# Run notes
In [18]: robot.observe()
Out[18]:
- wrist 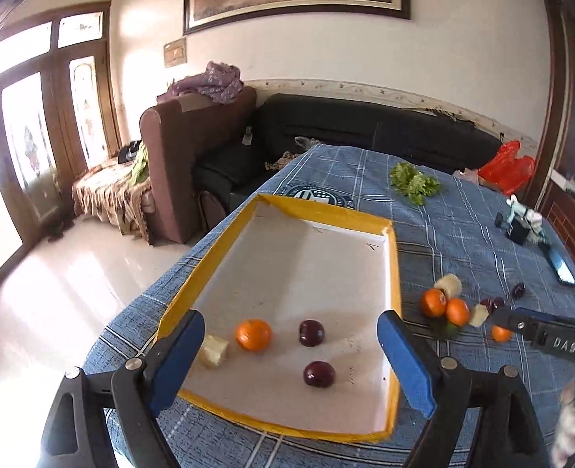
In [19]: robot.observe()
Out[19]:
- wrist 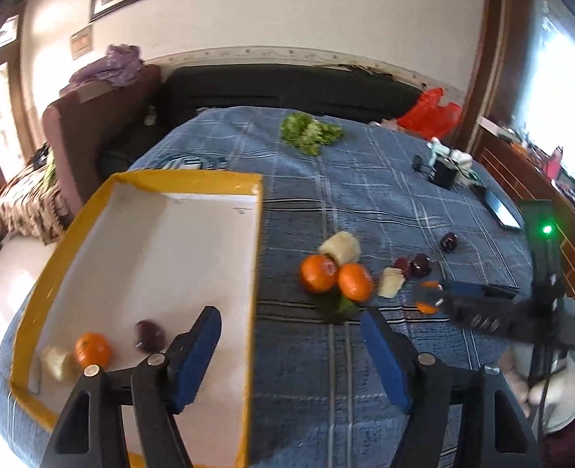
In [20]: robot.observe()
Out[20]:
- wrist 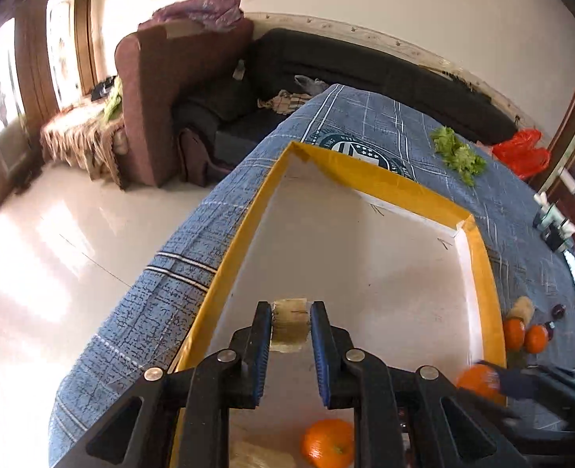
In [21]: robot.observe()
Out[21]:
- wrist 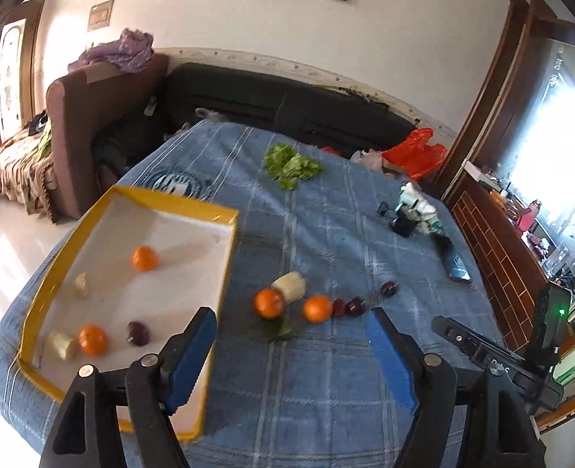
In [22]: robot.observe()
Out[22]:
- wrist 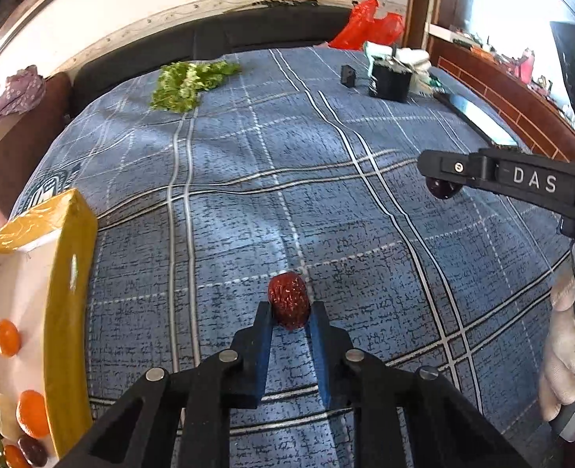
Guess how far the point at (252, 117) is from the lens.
240 mm
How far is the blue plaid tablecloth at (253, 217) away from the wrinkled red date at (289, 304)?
70 mm
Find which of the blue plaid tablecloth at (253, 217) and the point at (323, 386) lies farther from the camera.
the blue plaid tablecloth at (253, 217)
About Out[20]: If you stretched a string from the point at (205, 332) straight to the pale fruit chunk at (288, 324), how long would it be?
49 mm
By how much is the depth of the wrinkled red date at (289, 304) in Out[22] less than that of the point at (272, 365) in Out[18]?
100 mm
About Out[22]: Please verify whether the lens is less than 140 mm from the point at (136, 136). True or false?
false
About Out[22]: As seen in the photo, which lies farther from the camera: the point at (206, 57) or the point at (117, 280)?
the point at (206, 57)
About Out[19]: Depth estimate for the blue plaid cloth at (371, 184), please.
385 mm
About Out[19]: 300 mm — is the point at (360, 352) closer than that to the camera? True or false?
true
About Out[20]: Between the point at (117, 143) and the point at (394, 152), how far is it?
1351 mm
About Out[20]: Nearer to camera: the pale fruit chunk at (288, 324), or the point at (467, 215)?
the pale fruit chunk at (288, 324)
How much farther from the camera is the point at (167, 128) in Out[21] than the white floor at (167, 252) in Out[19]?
1089 mm
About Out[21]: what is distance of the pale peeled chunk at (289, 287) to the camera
301 mm
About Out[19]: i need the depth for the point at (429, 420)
42 mm
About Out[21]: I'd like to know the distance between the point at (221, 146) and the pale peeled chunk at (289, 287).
440 mm
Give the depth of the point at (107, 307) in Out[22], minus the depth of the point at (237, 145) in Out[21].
-478 mm
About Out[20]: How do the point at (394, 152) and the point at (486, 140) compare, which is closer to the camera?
the point at (394, 152)
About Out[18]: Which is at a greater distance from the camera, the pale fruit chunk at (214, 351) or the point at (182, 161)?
the point at (182, 161)
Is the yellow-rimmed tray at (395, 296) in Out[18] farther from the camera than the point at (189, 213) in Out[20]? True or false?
false
